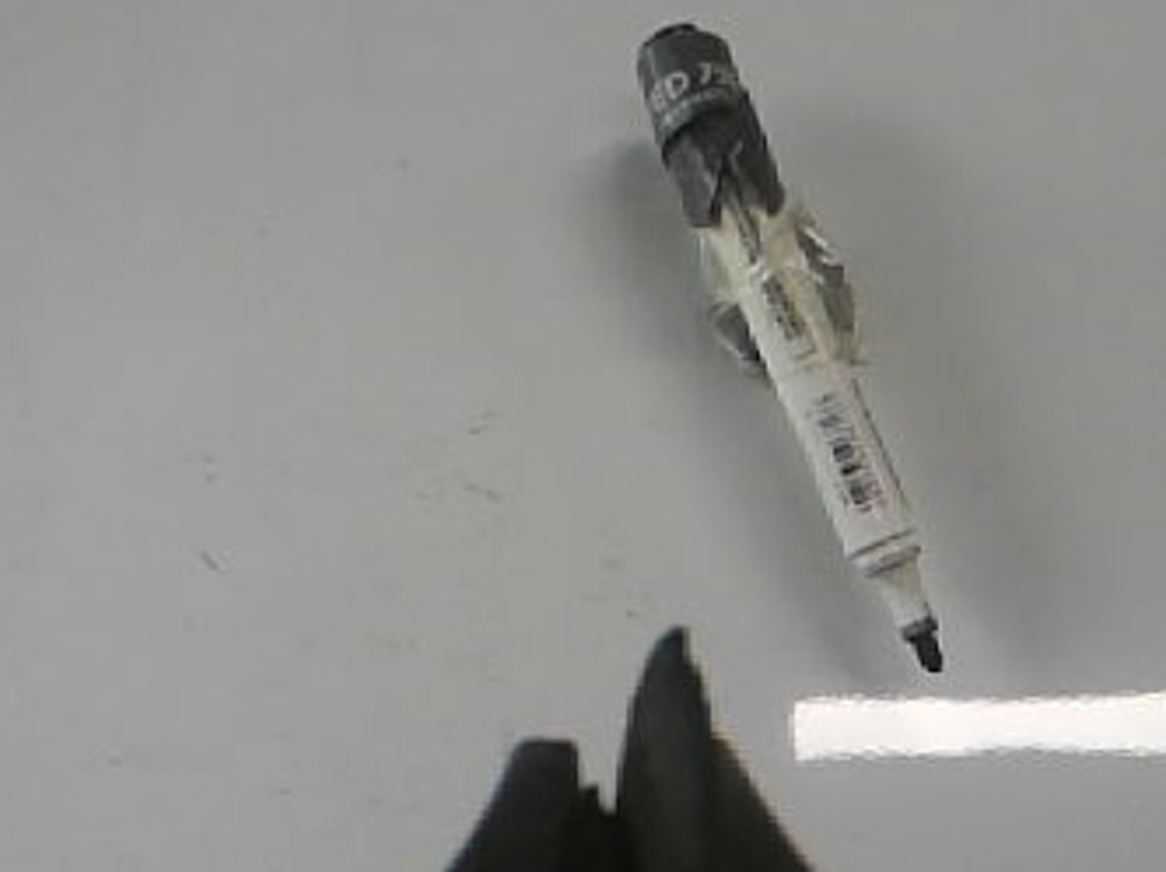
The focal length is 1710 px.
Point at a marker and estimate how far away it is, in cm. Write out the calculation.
Location: (779, 292)
Edges: (677, 27), (908, 643)
Span in the image = sqrt((908 - 677)^2 + (643 - 27)^2) = 658 px
Real span ≈ 12.9 cm
Depth = focal length * real span / span in the image = 1710 * 12.9 / 658 = 33.5 cm
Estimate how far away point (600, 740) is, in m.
0.34
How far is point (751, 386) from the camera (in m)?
0.35
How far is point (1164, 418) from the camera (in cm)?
35.2
